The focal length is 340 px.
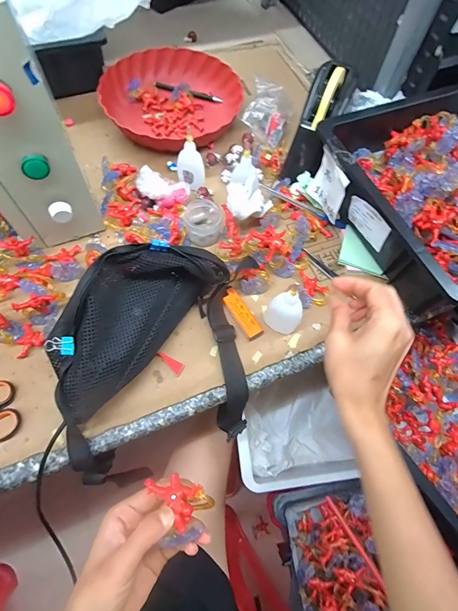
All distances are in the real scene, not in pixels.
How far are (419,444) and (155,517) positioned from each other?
0.429 meters

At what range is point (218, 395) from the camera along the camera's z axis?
423 mm

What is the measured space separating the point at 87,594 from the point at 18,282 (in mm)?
369

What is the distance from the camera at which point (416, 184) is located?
0.466 metres

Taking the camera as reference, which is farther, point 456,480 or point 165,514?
point 456,480

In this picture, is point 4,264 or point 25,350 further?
point 4,264

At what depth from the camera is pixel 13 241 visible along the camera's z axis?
0.447 metres

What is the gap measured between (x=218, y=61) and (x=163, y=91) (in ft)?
0.388

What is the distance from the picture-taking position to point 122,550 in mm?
261

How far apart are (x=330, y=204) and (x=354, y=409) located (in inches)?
12.85

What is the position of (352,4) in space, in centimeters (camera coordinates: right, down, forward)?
(23.4, -56.9, 63.7)

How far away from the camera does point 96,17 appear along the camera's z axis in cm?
56.1

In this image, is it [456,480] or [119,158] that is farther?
[119,158]

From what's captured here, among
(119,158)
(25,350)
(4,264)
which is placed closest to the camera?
(25,350)

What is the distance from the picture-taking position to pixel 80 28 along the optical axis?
0.563m

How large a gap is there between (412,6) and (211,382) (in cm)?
60.5

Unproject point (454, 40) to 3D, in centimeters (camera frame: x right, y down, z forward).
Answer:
(35.2, -41.3, 52.5)

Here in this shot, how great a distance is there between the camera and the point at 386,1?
0.576 meters

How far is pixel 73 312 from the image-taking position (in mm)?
348

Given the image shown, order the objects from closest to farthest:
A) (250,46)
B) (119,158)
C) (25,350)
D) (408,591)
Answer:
(408,591) < (25,350) < (119,158) < (250,46)

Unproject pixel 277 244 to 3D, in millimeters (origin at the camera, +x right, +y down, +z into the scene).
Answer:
(66, -85, 465)

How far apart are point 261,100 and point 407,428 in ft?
2.014

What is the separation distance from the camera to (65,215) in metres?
0.434
